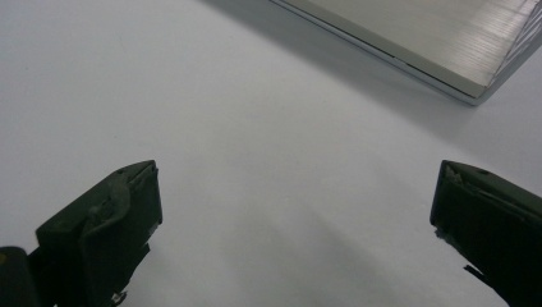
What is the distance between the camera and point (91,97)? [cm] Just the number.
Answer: 17.0
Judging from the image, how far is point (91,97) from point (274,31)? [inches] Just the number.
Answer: 5.5
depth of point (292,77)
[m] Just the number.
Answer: 0.191
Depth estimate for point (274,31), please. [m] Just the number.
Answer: 0.220
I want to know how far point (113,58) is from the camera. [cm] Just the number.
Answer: 19.2
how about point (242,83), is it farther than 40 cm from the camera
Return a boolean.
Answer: false
